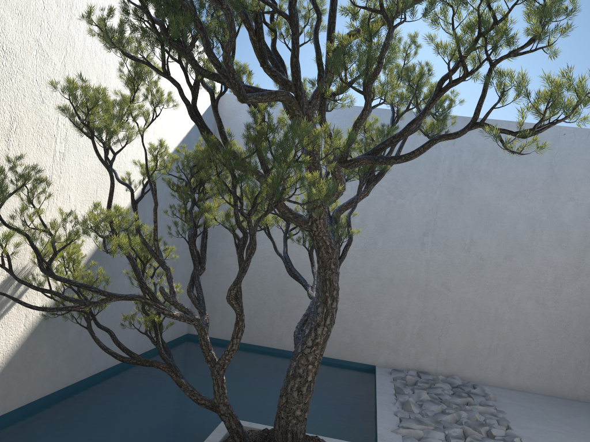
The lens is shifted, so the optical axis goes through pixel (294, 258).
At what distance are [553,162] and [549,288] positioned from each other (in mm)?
1292

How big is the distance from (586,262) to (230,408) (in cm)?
419

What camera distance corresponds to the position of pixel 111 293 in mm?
2362

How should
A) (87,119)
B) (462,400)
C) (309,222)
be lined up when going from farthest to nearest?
(462,400) > (309,222) > (87,119)

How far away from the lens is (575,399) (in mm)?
5207

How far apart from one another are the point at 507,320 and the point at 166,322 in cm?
351

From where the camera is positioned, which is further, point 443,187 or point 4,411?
point 443,187

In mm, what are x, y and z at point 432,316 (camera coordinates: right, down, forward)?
(1465, 620, 5412)

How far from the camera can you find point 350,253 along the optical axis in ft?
18.2

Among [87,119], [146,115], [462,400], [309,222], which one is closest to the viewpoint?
[87,119]

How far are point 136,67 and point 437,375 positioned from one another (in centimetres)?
425

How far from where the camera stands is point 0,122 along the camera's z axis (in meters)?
2.59

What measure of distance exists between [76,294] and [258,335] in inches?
117

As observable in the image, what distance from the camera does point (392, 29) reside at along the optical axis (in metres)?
1.57

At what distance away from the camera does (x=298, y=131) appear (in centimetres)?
174

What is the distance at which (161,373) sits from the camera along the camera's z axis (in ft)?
14.1

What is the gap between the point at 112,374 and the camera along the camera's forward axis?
408 centimetres

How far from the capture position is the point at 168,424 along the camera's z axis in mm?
3234

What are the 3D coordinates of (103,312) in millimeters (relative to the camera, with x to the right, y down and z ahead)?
(-1455, 419, 3883)

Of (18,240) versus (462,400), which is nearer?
(18,240)

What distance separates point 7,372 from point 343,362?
346 cm

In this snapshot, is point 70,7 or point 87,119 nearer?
point 87,119

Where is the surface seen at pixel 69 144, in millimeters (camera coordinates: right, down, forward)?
(-1402, -708, 3167)
